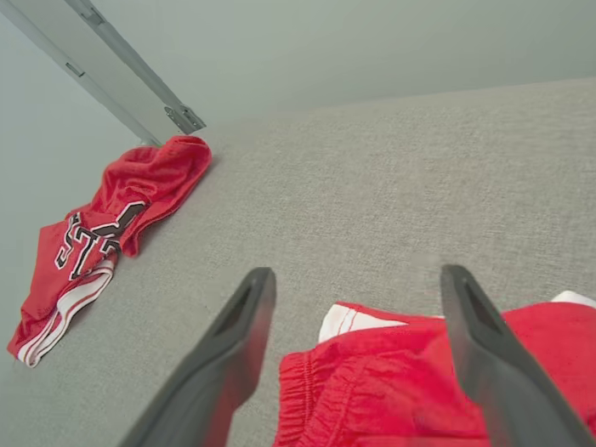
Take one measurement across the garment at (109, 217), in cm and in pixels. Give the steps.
Actual size ≈ 25.1 cm
Edge pixels: (21, 316), (183, 136)
Apparent size = √((183 - 21)² + (316 - 136)²) = 242 px
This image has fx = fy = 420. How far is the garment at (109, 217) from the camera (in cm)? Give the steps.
Distance = focal length × actual size / apparent size = 420 × 25.1 / 242 = 43.6 cm
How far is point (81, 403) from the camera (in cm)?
33.8
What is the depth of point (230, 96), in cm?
82.7
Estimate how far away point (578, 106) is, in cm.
26.7
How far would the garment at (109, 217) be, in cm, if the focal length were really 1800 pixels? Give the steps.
Distance = focal length × actual size / apparent size = 1800 × 25.1 / 242 = 186.7 cm
